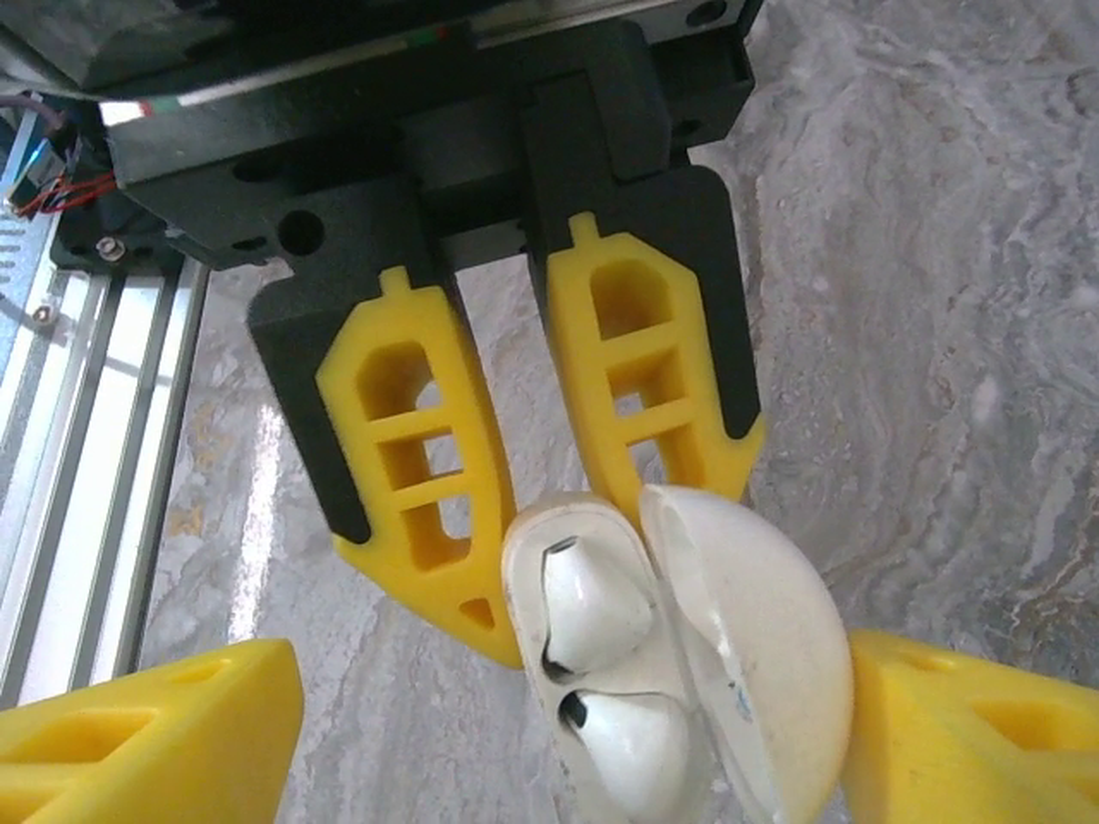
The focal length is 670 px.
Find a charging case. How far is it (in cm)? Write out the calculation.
Location: (704, 639)
Opposite edges: (522, 654), (849, 654)
Apparent span = 849 - 522 = 327 px
Real span ~ 4.2 cm
Distance = focal length * real span / apparent span = 670 * 4.2 / 327 = 8.6 cm
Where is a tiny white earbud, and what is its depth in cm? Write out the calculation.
Location: (596, 610)
Opposite edges: (596, 551), (599, 666)
Apparent span = sqrt((599 - 596)**2 + (666 - 551)**2) = 115 px
Real span ~ 1.5 cm
Distance = focal length * real span / apparent span = 670 * 1.5 / 115 = 8.7 cm
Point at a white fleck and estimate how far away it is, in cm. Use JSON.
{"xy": [986, 393], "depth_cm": 38.7}
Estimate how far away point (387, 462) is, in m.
0.10
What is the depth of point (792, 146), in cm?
44.8
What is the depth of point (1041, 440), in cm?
37.8
